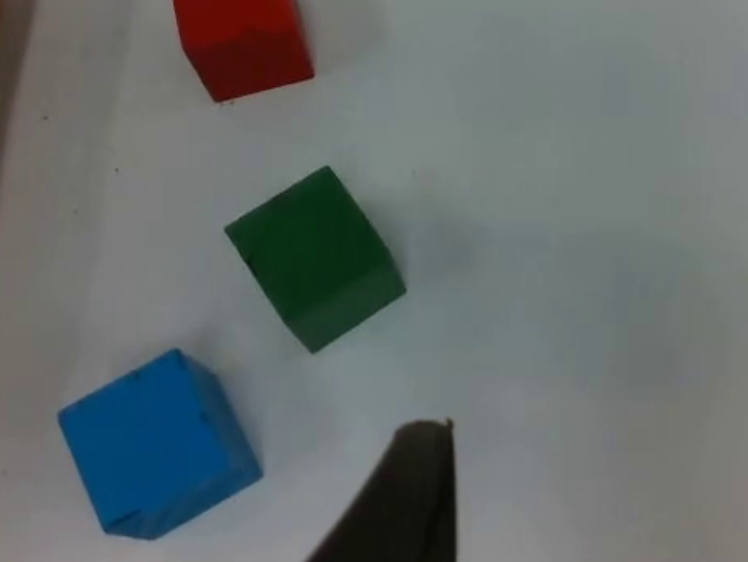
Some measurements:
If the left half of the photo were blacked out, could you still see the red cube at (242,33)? No
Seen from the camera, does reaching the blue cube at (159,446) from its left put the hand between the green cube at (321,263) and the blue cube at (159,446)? No
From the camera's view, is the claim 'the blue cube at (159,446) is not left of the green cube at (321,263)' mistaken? Yes
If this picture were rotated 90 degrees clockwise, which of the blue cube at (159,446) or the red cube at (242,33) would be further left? The blue cube
